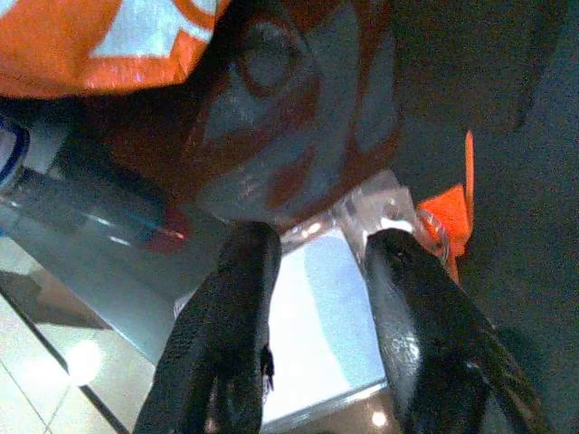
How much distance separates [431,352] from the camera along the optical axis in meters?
0.06

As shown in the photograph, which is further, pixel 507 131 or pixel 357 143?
pixel 357 143

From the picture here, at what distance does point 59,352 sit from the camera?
35.35 inches

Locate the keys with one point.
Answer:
(399, 222)

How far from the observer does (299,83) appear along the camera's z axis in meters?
0.18

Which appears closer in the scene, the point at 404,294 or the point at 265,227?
the point at 404,294

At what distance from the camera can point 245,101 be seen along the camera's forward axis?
0.656 ft

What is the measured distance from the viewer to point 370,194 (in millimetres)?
127

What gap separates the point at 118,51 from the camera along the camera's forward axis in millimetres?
182

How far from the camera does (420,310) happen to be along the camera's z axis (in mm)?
69

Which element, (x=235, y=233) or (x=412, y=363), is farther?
(x=235, y=233)

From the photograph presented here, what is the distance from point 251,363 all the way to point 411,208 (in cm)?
8.1

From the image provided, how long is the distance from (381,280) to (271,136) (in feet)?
0.39

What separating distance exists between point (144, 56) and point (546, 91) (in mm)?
180

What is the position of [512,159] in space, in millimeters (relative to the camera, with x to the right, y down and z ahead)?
(74, -20, 125)

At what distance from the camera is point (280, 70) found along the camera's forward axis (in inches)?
7.50

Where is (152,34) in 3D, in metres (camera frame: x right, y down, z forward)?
(-0.071, -0.093, 0.185)

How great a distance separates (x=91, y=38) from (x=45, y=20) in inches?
0.73
